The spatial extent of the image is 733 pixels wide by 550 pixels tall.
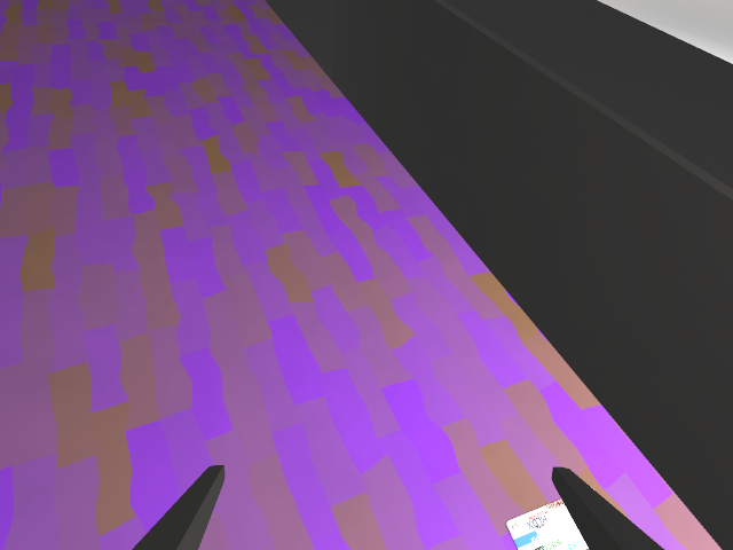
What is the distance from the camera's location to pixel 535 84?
2.133 ft

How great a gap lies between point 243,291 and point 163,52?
0.621 m

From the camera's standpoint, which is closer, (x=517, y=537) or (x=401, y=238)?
(x=517, y=537)

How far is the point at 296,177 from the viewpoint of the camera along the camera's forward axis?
597mm

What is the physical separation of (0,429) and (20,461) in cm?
3.6

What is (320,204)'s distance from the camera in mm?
563

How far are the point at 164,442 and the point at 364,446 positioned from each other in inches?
6.43

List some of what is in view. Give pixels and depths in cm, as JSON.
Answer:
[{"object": "card", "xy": [546, 529], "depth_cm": 33.2}]

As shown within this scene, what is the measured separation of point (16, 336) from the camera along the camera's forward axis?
395 mm

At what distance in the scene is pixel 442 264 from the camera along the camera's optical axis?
513 millimetres

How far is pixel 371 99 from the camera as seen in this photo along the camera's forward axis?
1147mm

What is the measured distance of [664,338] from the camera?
0.566 metres

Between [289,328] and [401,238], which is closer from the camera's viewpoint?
[289,328]

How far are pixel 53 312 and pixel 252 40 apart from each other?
0.709 metres

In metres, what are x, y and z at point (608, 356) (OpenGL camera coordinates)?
(0.373, -0.126, -0.657)

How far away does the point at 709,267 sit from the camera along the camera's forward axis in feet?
1.622

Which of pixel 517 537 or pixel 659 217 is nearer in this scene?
pixel 517 537

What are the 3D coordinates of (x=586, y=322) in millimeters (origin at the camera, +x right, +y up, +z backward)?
(350, -76, -678)
